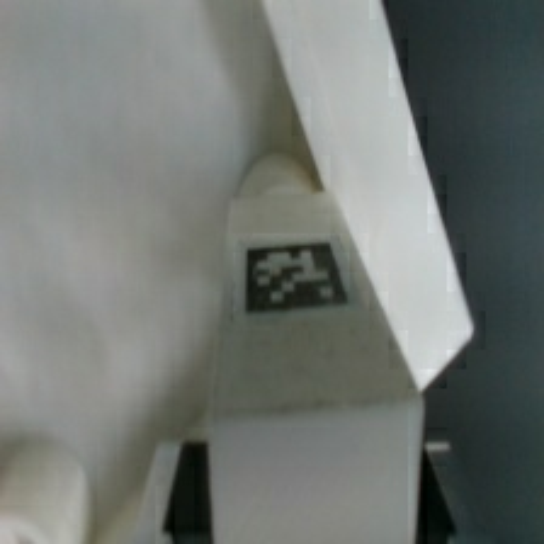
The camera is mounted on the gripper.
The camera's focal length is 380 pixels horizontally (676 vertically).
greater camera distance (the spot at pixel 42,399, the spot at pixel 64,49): the spot at pixel 42,399
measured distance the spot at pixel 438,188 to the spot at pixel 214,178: 0.084 meters
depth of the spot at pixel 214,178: 0.139 meters
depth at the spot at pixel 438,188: 0.145 meters
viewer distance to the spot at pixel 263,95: 0.134 meters
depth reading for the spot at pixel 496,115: 0.141 meters
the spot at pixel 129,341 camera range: 0.150 meters
